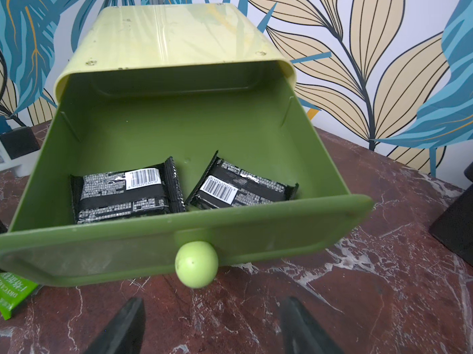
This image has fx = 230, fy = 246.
Q1. Tell me the along-axis distance from the gripper's tips to the knob at (196, 264).
A1. 22 millimetres

Q2. find the forward offset of the open drawer at (278, 225) from the fingertips along the gripper's pointing direction
A2. 34 millimetres

Q3. gripper axis vs the open drawer at (278, 225): inside 20 millimetres? True or false?
A3. false

Q4. What's the sideways correction so the jaws line up with the knob at (196, 264)?
A4. left by 8 millimetres

